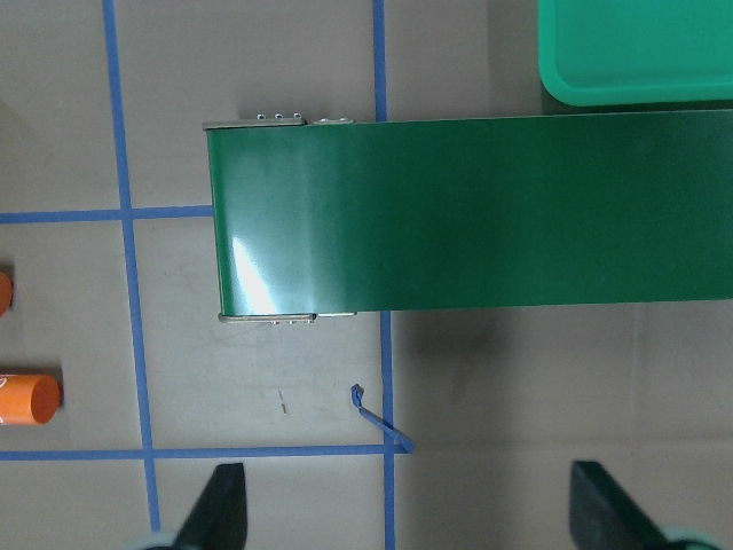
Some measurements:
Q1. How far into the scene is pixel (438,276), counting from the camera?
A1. 42.9 centimetres.

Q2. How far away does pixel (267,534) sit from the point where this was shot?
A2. 53.9 centimetres.

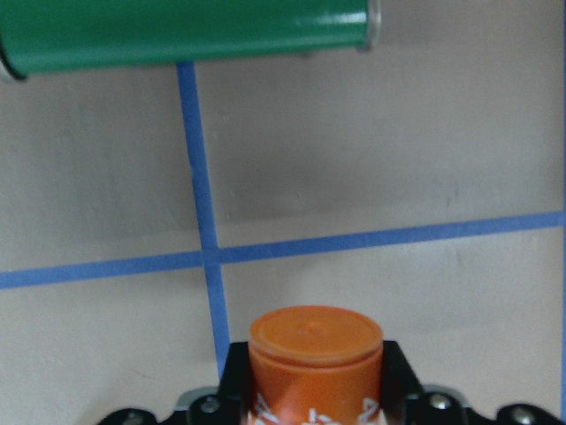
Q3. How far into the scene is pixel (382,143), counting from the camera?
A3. 24.6 centimetres.

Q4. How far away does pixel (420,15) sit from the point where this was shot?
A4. 23.7 centimetres.

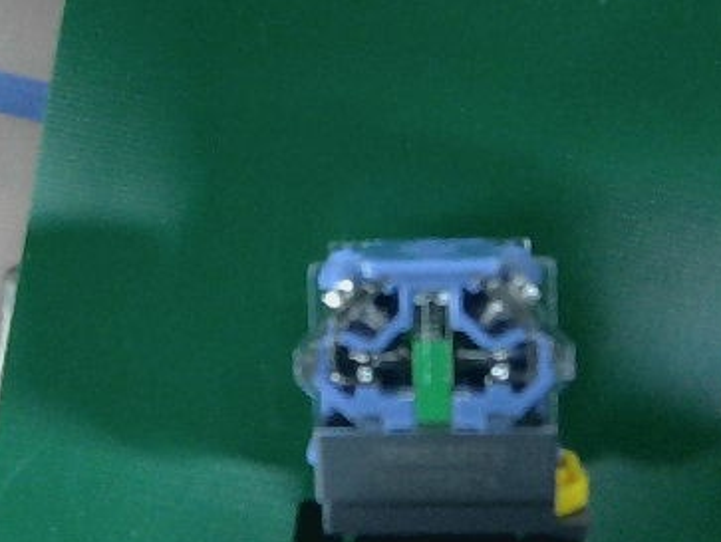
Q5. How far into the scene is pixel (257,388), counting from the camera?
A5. 16.4 centimetres.

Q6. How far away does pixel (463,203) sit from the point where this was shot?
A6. 15.6 centimetres.

